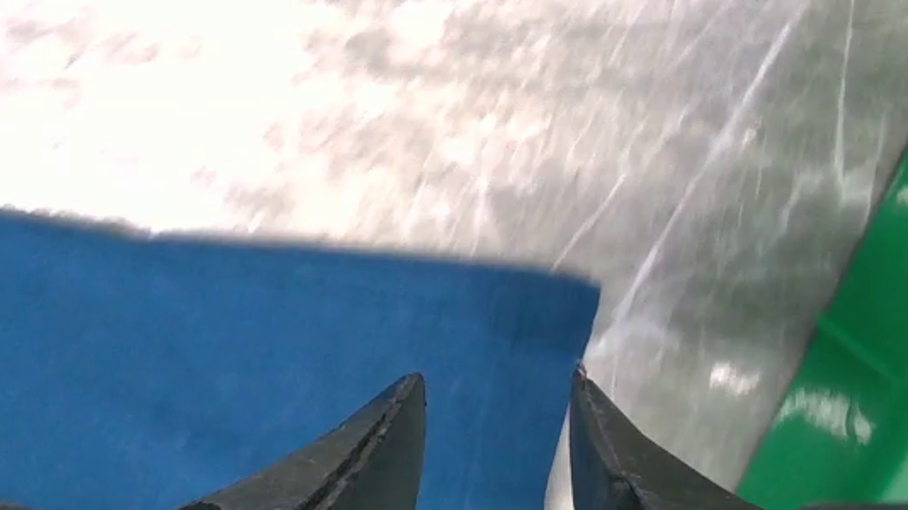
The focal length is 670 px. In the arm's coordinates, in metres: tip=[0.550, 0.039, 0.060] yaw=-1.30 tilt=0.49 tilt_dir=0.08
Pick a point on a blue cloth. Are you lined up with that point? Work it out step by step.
Blue cloth: pixel (140, 373)
Going straight down, the gripper lands at: (486, 322)
Error right in the image ≈ -0.095 m
Error up in the image ≈ -0.011 m
Image right, in the arm's axes = (cos(yaw), sin(yaw)) = (cos(-1.30), sin(-1.30)) = (0.267, -0.964)
Image up, in the arm's axes = (-sin(yaw), cos(yaw)) = (0.964, 0.267)
Move = error right × image right + error up × image up = -0.095 × (0.267, -0.964) + (-0.011) × (0.964, 0.267) = (-0.036, 0.089) m
New position = tip + move = (0.550, 0.039) + (-0.036, 0.089) = (0.514, 0.128) m
Distance to move = √((-0.036)² + 0.089²) = 0.096 m
Lined up (within 0.02 m)? 0.096 ≥ 0.02, so no
